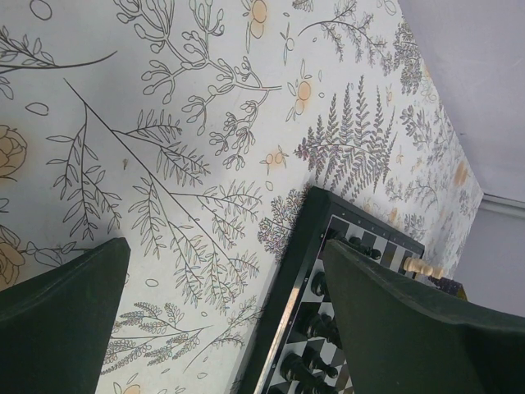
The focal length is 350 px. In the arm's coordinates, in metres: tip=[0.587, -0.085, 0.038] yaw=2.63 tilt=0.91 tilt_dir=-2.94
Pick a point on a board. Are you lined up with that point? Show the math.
Board: pixel (330, 219)
Spot straight below the gripper: (178, 224)
Gap right in the image ≈ 0.116 m
Gap up in the image ≈ -0.025 m
Image right, in the arm's axes = (cos(yaw), sin(yaw)) = (cos(2.63), sin(2.63)) = (-0.872, 0.490)
Image up, in the arm's axes = (-sin(yaw), cos(yaw)) = (-0.490, -0.872)
Move = gap right · image right + gap up · image up = 0.116 · (-0.872, 0.490) + (-0.025) · (-0.490, -0.872) = (-0.089, 0.079) m
New position = tip + move = (0.587, -0.085) + (-0.089, 0.079) = (0.498, -0.006) m
Distance to move = √((-0.089)² + 0.079²) = 0.119 m
Lined up (within 0.02 m)? 0.119 ≥ 0.02, so no
